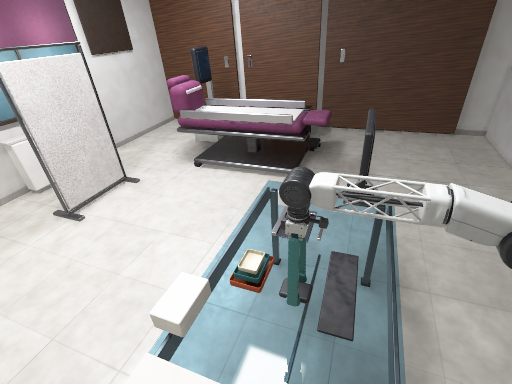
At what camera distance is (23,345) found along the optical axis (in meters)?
1.861

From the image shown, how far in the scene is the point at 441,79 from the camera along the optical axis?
13.657ft

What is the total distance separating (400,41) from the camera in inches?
161.85

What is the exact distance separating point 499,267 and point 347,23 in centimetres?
384.4

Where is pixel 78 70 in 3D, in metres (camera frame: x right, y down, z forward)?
(-1.950, -1.335, 3.014)

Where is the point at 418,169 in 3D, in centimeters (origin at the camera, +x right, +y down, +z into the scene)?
(214.0, -29.6, 361.2)

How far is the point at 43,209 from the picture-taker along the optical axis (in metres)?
3.351

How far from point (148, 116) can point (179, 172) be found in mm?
2363

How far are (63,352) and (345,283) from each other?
74.06 inches

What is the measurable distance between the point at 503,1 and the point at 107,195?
5.766 metres

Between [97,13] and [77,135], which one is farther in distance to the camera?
[97,13]

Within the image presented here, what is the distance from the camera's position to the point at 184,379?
90.7cm

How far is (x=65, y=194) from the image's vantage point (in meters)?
3.069

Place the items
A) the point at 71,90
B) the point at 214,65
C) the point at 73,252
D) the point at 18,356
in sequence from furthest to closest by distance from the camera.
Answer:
the point at 214,65, the point at 71,90, the point at 73,252, the point at 18,356

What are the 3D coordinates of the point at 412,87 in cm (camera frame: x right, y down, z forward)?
(248.1, -165.7, 434.9)

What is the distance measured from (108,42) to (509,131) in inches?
241.61

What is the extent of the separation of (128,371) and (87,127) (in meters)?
2.677

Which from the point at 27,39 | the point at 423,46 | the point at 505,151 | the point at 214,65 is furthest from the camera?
the point at 214,65

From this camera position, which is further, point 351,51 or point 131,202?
point 351,51

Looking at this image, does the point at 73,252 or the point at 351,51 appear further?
the point at 351,51

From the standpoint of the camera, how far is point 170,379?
0.910 metres

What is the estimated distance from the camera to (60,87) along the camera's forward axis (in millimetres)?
2864

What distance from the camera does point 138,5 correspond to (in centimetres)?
504.2
